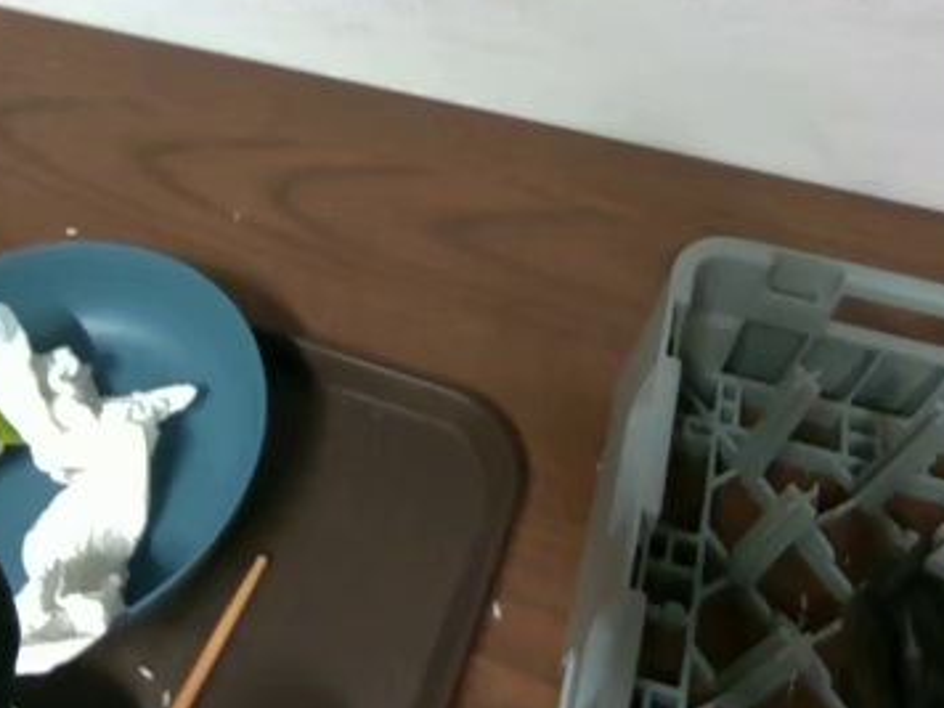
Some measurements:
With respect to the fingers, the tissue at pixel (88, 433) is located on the left.
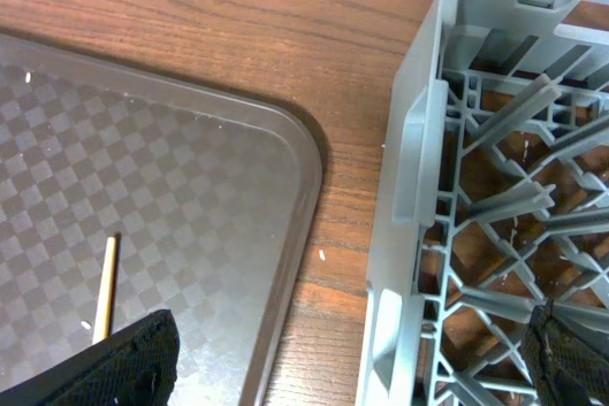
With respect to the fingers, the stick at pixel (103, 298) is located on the left.
